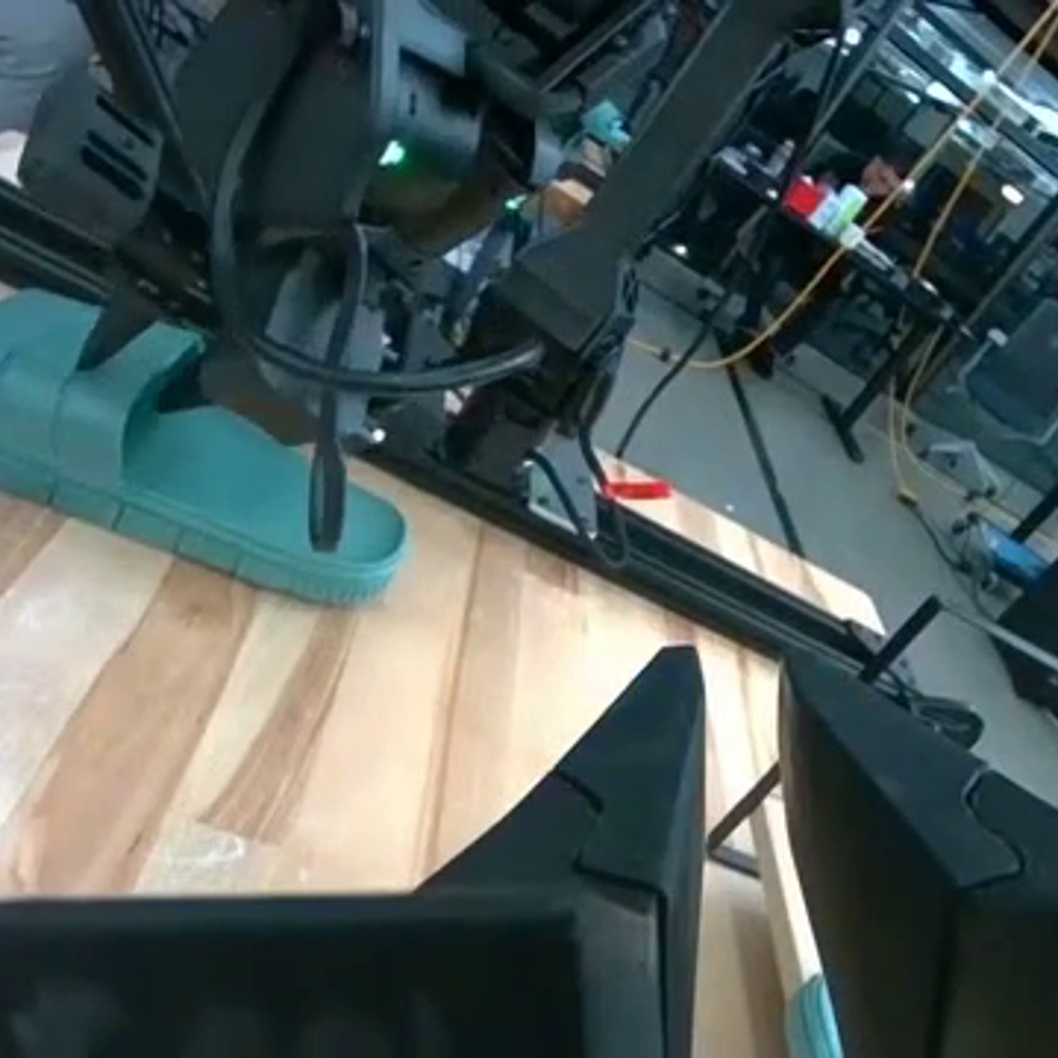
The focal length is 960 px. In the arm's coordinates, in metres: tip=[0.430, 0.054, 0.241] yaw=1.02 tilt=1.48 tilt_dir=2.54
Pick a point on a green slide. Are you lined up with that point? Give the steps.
Green slide: pixel (86, 412)
Going straight down, the gripper lands: below the image
Error right in the image ≈ -0.174 m
Error up in the image ≈ 0.282 m
Image right, in the arm's axes = (cos(yaw), sin(yaw)) = (cos(1.02), sin(1.02)) = (0.523, 0.852)
Image up, in the arm's axes = (-sin(yaw), cos(yaw)) = (-0.852, 0.523)
Move = error right · image right + error up · image up = -0.174 · (0.523, 0.852) + 0.282 · (-0.852, 0.523) = (-0.331, -0.001) m
New position = tip + move = (0.430, 0.054) + (-0.331, -0.001) = (0.099, 0.053) m
Distance to move = √((-0.331)² + (-0.001)²) = 0.331 m
Lined up (within 0.02 m)? 0.331 ≥ 0.02, so no
